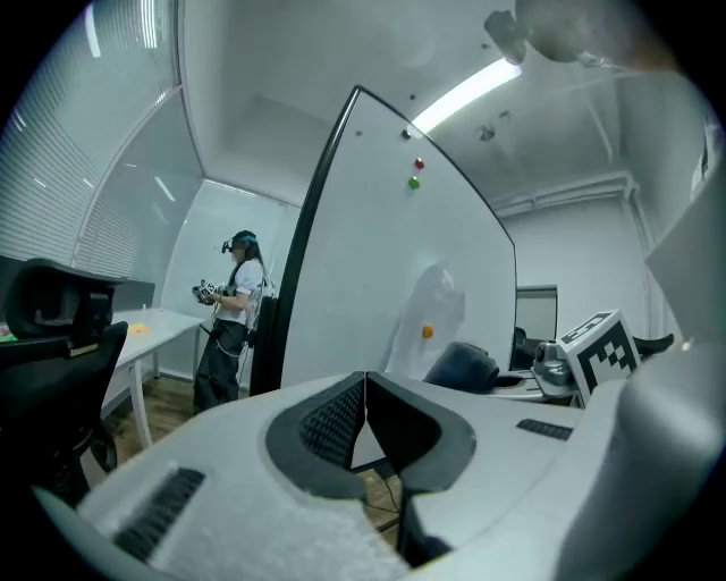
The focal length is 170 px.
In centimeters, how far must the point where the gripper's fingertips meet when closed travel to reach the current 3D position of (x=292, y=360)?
15.0

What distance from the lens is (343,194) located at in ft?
0.861

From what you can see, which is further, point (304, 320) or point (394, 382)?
point (304, 320)

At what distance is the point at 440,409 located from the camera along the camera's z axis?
6.3 centimetres

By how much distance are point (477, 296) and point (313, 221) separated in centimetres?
53.5

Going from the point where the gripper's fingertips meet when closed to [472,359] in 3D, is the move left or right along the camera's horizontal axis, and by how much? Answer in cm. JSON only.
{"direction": "right", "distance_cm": 9.8}

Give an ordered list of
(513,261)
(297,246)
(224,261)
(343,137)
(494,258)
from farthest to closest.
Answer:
1. (224,261)
2. (513,261)
3. (494,258)
4. (343,137)
5. (297,246)

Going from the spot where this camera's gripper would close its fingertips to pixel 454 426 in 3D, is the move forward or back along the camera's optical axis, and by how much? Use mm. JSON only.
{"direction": "back", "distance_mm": 58}

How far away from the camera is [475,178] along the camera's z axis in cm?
216.9

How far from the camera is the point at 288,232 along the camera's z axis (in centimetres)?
202.5

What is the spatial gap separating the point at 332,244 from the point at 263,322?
5.74 inches

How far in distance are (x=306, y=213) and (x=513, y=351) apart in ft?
4.133

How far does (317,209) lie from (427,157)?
15.97 inches

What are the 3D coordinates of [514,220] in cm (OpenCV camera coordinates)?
(220.4, -103.9, 191.8)

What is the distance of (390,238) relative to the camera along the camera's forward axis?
1.023 ft

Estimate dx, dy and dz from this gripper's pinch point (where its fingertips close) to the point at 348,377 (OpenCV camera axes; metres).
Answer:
(-0.017, 0.000, -0.011)

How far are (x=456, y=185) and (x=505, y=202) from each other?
7.124ft

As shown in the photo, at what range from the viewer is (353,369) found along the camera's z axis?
25.9 centimetres

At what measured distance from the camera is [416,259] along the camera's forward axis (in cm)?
34.8

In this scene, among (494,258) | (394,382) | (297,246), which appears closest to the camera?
(394,382)

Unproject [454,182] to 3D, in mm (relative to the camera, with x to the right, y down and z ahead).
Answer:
(304, -368, 477)

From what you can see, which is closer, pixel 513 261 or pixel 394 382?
pixel 394 382

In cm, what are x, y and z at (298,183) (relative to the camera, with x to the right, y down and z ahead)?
(-87.4, -146.7, 200.9)

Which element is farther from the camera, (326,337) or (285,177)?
(285,177)

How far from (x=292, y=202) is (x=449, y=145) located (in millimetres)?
2394

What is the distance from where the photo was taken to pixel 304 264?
0.226 m

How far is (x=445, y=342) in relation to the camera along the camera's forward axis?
1.281ft
